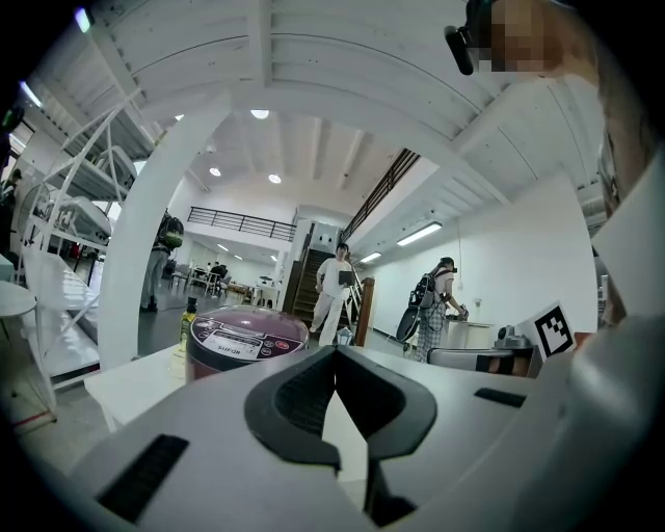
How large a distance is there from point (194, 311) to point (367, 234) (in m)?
3.534

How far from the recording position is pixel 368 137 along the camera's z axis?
453.0 centimetres

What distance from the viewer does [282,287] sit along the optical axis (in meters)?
2.593

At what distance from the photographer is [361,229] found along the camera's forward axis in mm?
4036

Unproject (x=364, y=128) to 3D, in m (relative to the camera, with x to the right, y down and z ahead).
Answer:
(0.307, -1.352, 1.204)

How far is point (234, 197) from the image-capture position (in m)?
6.481

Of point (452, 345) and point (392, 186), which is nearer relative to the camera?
point (452, 345)

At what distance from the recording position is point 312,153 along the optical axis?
18.407 feet

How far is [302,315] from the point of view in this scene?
3.054m

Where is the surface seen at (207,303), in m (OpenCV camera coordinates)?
(-3.069, 0.878, 3.217)

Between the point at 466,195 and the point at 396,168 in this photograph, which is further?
the point at 396,168

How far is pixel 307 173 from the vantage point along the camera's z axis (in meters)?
6.796

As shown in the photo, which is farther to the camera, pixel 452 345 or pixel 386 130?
pixel 452 345

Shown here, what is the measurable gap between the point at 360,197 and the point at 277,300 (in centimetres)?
684.1

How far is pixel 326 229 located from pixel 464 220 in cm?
642.0

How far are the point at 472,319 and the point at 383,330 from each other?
2.794 metres

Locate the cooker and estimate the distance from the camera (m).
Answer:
[243,339], 0.242 m

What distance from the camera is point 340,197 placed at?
737.2 centimetres
